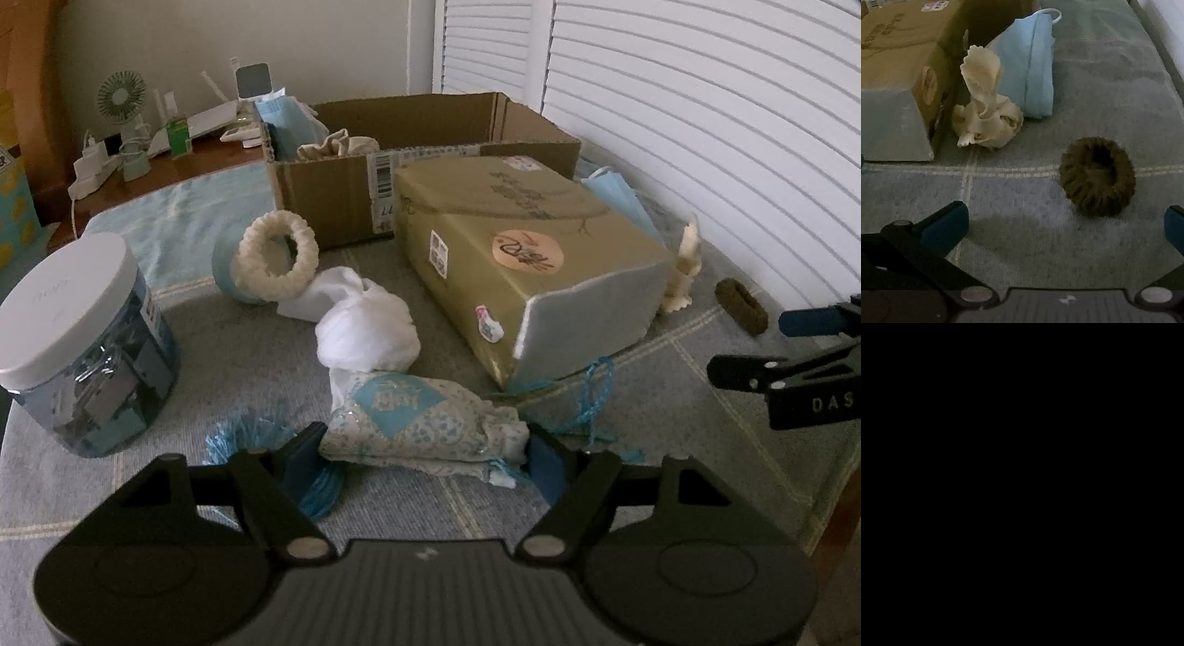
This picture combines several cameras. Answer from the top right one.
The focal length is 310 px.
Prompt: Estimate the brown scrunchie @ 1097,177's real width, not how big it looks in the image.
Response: Approx. 0.041 meters.

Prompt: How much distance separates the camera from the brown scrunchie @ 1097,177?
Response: Approx. 0.157 meters.

